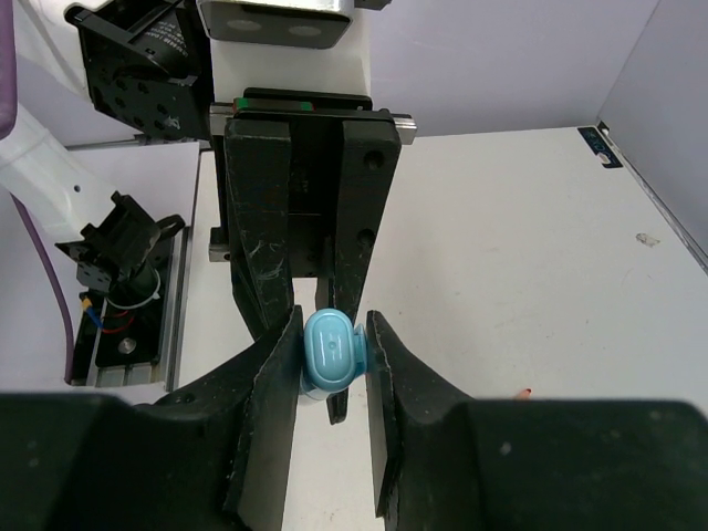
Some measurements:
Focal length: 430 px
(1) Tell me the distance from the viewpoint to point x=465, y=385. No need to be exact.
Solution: About 48 centimetres.
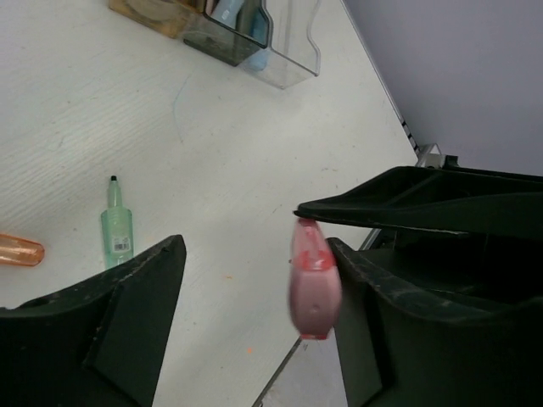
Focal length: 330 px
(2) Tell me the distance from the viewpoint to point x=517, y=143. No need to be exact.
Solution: About 60 centimetres.
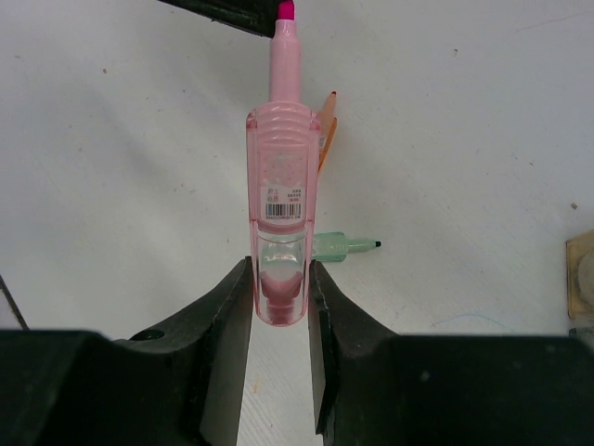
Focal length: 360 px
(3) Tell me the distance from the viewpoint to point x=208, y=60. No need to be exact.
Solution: About 42 centimetres.
